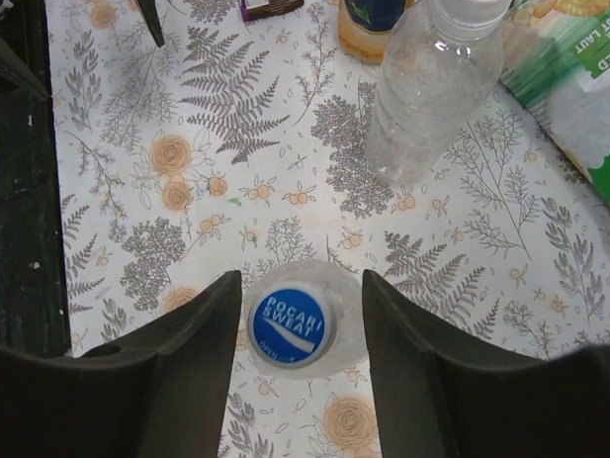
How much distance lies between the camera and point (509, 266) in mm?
332

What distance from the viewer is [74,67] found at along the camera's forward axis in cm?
39.4

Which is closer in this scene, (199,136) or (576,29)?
(576,29)

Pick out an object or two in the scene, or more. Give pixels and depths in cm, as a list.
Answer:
- small orange bottle [374, 18]: 30.7 cm

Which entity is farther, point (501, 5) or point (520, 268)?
point (520, 268)

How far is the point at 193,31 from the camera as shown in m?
0.391

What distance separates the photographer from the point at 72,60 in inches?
15.55

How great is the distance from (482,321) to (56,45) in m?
0.495

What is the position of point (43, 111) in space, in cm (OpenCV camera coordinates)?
(-26.7, -12.0, 39.2)

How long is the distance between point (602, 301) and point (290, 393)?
0.898ft

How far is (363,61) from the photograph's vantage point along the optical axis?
1.222 feet

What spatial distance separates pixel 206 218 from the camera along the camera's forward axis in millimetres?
358

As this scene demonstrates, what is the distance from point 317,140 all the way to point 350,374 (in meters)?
0.209

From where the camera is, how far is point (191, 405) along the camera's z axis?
0.274 ft

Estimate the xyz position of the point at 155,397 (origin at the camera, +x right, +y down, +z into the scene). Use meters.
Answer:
(-0.025, 0.028, 0.064)

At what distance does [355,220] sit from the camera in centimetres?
34.8

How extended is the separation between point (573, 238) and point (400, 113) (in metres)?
0.223

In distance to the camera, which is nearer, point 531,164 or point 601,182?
point 601,182
